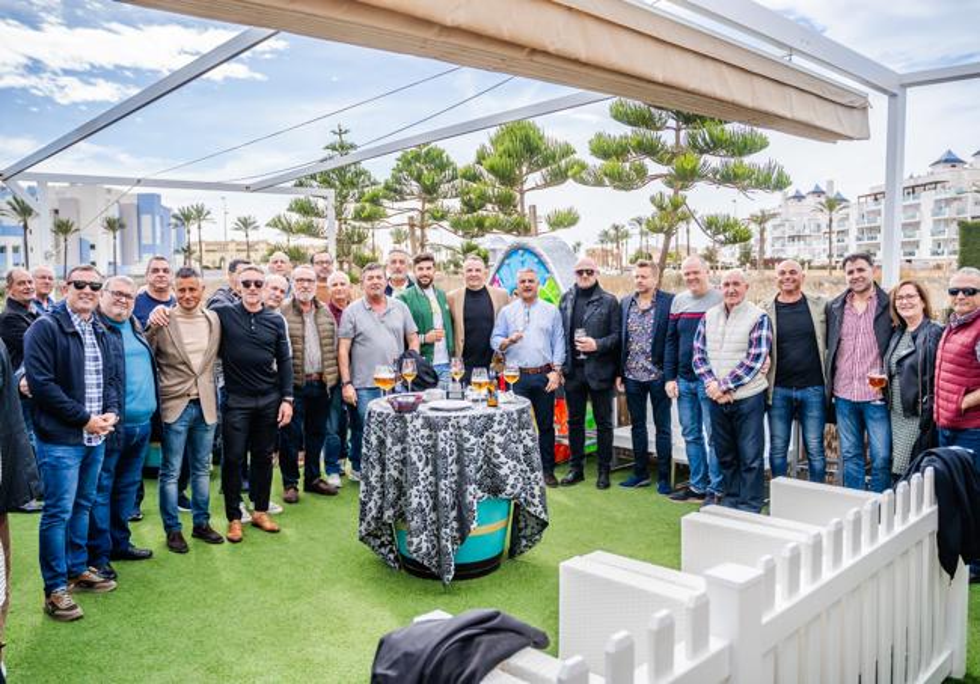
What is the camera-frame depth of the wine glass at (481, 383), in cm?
372.1
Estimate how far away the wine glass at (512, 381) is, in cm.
405.9
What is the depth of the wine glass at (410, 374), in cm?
415.6
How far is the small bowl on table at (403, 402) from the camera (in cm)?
339.5
